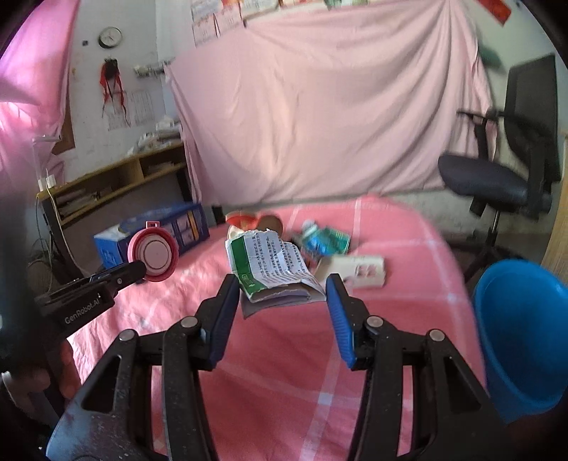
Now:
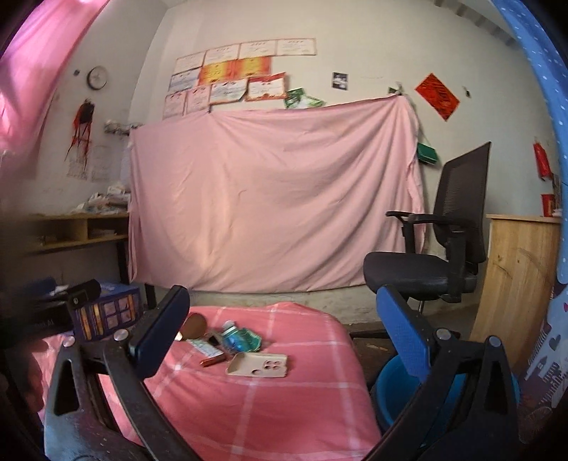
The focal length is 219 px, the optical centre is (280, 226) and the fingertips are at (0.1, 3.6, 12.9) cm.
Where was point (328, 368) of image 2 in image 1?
[432, 274]
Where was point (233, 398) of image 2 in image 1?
[321, 322]
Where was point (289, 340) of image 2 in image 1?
[381, 240]
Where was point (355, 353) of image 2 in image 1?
[454, 258]
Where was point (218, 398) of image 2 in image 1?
[302, 320]
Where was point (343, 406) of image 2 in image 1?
[455, 327]
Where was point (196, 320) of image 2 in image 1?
[270, 223]
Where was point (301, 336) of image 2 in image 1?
[394, 234]
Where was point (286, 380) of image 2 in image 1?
[385, 291]
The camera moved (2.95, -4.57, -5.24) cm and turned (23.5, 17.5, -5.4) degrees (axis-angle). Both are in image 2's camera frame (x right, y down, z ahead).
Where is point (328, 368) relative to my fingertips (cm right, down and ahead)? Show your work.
In image 1: (432, 274)
Lens distortion: too large to triangulate
Depth ~ 23.5 cm
Right of the camera ~ 6.2 cm
Down from the camera ~ 18.5 cm
Offset = (right, down, depth) - fingertips = (6.2, 18.5, 23.5) - (0.1, 3.6, 12.9) = (6.1, 14.9, 10.6) cm
Would closing now pinch that exact spot? no
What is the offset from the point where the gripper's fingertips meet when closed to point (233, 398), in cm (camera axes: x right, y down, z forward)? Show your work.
In image 1: (321, 322)
Lens distortion: too large to triangulate
Depth ~ 17.9 cm
Right of the camera ~ -5.1 cm
Down from the camera ~ 18.9 cm
Offset = (right, down, depth) - fingertips = (-5.1, 18.9, 17.9) - (0.1, 3.6, 12.9) = (-5.2, 15.3, 5.0) cm
Would closing now pinch that exact spot? no
